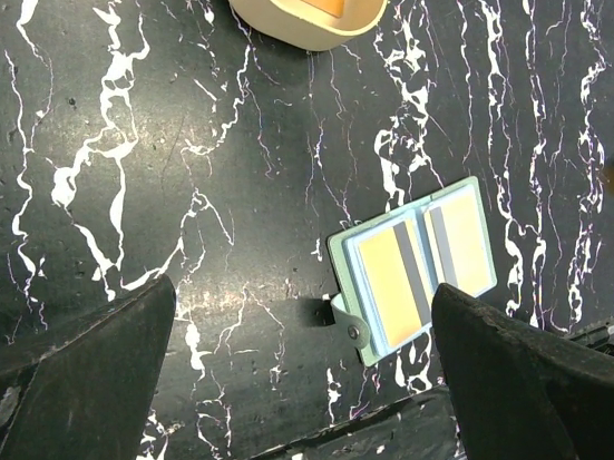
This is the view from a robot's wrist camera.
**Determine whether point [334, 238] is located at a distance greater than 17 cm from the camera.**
yes

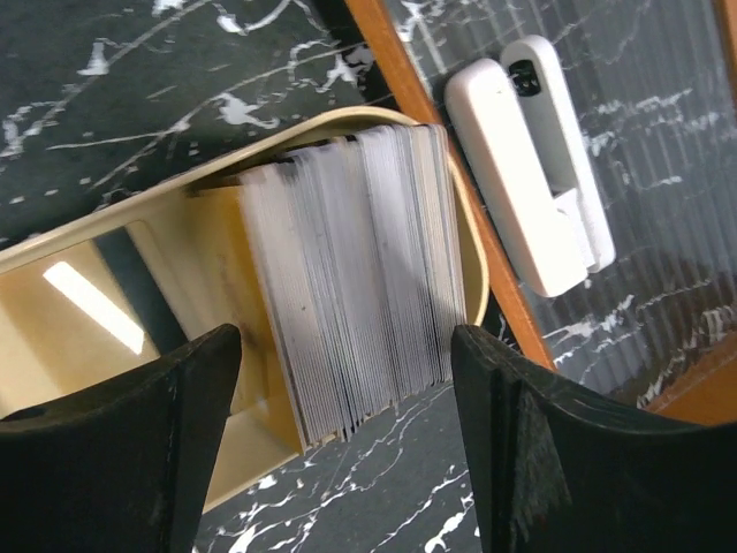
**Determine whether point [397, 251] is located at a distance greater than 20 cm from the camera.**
no

